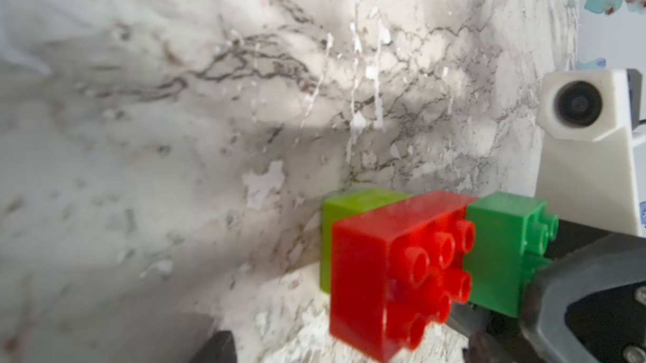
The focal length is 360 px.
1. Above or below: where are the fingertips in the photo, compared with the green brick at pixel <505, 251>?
Below
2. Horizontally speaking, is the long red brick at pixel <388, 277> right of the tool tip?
Yes
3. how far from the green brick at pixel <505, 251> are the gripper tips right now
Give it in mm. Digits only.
57
